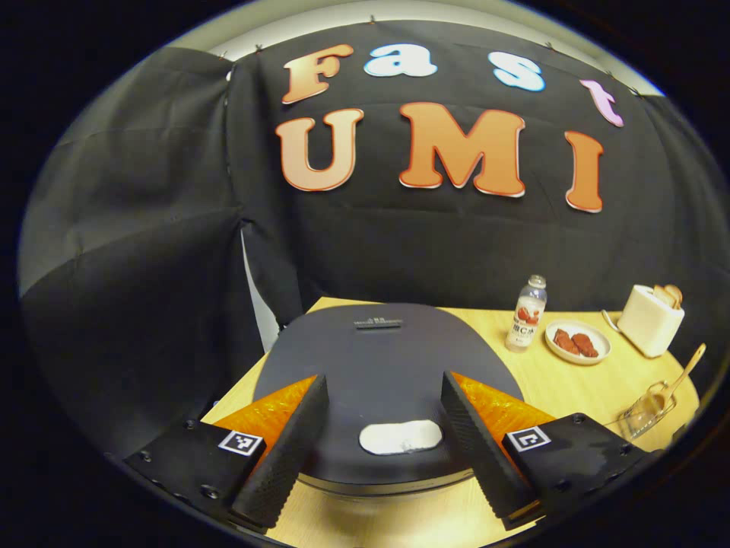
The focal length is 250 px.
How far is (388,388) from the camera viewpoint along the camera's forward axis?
0.167 metres

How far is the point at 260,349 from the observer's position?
108.1 centimetres

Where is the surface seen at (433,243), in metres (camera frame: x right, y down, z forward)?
(0.199, -0.102, 0.679)

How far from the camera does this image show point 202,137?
59.1cm

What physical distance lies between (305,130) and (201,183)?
1.317 ft

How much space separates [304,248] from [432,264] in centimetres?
44.3

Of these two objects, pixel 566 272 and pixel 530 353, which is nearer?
pixel 530 353

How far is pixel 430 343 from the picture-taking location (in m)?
0.221

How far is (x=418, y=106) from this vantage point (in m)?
0.523

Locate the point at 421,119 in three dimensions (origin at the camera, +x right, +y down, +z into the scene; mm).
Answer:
(152, -496, 539)

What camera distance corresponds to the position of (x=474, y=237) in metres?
0.636

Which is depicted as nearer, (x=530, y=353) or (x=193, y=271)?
(x=530, y=353)

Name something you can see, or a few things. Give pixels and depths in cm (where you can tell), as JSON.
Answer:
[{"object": "wooden spoon", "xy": [681, 373]}, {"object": "rice cooker", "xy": [385, 373], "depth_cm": 18.4}, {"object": "chopstick holder", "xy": [643, 415]}]

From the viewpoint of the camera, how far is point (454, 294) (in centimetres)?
72.3

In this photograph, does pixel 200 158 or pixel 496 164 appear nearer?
pixel 496 164

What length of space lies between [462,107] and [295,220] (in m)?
0.680

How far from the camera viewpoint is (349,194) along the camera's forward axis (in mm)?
693

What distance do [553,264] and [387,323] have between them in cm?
65.5
